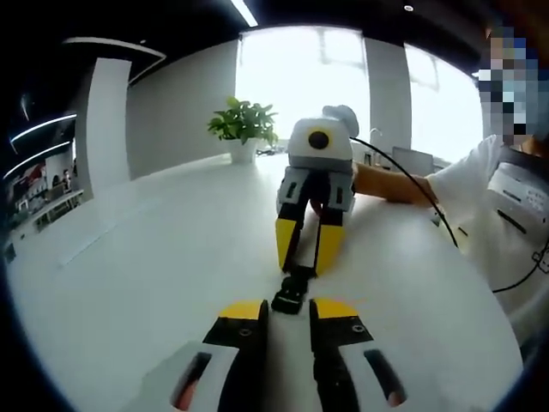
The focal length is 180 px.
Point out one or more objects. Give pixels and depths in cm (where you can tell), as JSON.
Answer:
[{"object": "white table", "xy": [154, 257], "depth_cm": 17.5}, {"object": "buckle", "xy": [292, 292], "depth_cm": 13.2}, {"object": "potted plant", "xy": [244, 128], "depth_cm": 78.8}, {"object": "white shirt", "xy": [502, 206]}]

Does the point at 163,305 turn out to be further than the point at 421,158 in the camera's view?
No

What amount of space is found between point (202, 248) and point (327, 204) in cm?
15.3

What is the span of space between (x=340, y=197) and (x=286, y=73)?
2366mm

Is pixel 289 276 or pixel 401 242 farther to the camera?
pixel 401 242

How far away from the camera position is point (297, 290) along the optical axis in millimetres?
134

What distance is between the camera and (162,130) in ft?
7.241

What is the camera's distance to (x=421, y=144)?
66.75 inches

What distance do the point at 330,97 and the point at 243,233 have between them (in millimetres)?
2240

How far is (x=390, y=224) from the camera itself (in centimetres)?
25.3

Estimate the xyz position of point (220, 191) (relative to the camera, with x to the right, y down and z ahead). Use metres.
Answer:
(-0.148, -0.059, 0.414)

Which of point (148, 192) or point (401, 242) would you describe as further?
point (148, 192)

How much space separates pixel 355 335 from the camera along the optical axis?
6.2cm

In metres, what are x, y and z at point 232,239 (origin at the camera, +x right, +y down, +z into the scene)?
(-0.064, 0.029, 0.220)

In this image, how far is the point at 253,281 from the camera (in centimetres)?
15.5

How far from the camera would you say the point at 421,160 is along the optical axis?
4.108ft

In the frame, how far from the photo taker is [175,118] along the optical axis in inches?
82.72

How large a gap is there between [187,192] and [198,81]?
252.8 cm
